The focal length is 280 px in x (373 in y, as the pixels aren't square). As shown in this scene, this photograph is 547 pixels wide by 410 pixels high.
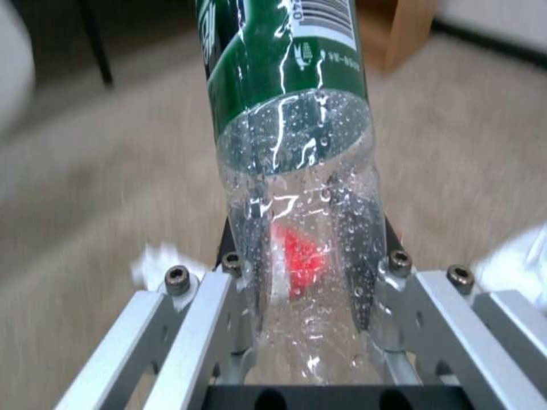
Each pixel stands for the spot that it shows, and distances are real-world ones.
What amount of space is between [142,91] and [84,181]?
28.7 centimetres

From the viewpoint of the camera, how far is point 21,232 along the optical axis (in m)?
0.457

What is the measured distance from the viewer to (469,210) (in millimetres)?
503

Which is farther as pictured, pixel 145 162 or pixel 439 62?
pixel 439 62

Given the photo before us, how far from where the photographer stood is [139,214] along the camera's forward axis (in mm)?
485

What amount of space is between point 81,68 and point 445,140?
1.006m

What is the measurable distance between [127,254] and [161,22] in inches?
34.55

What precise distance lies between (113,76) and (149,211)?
0.481 meters

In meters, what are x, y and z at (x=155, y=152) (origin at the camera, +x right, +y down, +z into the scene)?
(-0.254, -0.083, 0.586)

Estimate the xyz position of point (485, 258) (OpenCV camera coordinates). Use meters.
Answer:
(0.340, 0.065, 0.442)

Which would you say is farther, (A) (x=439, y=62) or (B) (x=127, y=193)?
(A) (x=439, y=62)

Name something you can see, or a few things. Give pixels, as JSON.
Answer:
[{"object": "bottle", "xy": [290, 114]}]

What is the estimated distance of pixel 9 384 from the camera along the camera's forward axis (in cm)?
32.2

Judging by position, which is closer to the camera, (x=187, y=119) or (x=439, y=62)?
(x=187, y=119)

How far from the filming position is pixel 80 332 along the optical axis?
36.1 centimetres

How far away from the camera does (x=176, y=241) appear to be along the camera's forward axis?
17.77 inches

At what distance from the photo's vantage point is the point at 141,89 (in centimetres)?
74.5

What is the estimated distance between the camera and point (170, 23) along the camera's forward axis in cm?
105.1
